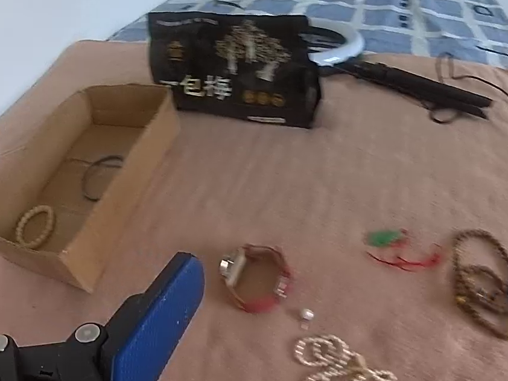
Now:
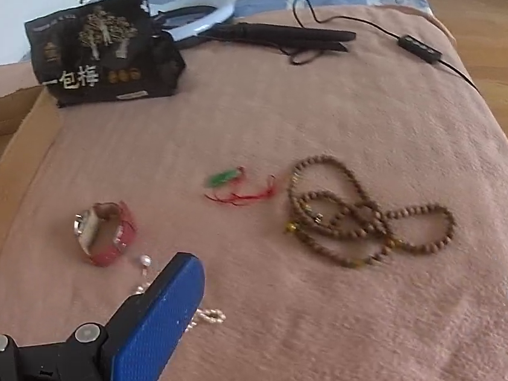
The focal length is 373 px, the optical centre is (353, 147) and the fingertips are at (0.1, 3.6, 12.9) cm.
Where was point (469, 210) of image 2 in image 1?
out of view
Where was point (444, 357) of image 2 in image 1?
out of view
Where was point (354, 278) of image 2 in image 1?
out of view
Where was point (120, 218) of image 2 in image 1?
[278, 265]
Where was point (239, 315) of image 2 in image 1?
[409, 377]
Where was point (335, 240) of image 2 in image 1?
[496, 314]
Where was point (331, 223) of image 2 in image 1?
[491, 299]
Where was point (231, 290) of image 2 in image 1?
[400, 353]
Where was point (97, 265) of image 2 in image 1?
[246, 310]
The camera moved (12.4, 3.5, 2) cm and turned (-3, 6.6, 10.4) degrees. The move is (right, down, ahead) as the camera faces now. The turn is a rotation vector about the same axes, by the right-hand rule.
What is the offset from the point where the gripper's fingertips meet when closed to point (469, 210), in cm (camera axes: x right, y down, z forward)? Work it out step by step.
In image 1: out of view, so can't triangulate
Depth ≈ 30.2 cm
Right of the camera ≈ 9.8 cm
Down from the camera ≈ 5.3 cm
From the fingertips = (right, down, depth) - fingertips = (9.8, 5.3, 30.2) - (0.1, 3.6, 12.9) = (9.7, 1.7, 17.3) cm
If I closed now, would that point be between the fingertips? no
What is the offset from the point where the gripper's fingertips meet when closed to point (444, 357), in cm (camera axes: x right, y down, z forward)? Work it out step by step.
In image 1: out of view, so can't triangulate
Depth ≈ 21.2 cm
Right of the camera ≈ 6.0 cm
Down from the camera ≈ 13.8 cm
From the fingertips = (right, down, depth) - fingertips = (6.0, 13.8, 21.2) - (0.1, 3.6, 12.9) = (5.9, 10.2, 8.3) cm
If I closed now, would that point be between the fingertips? no
